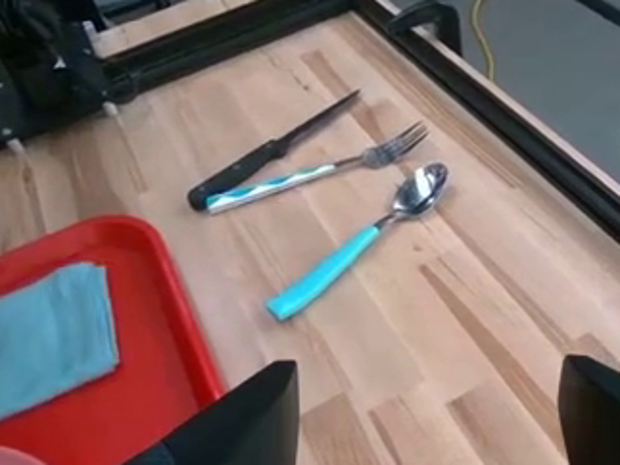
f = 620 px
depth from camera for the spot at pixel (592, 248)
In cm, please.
Approx. 45.4 cm.
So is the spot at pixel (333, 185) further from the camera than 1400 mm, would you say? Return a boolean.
False
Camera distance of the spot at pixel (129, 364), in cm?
Approx. 47.0 cm.
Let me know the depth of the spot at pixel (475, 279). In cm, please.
Approx. 46.0 cm.
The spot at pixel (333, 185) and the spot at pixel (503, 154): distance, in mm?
Approx. 155 mm.
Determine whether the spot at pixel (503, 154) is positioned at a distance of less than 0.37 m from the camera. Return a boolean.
False
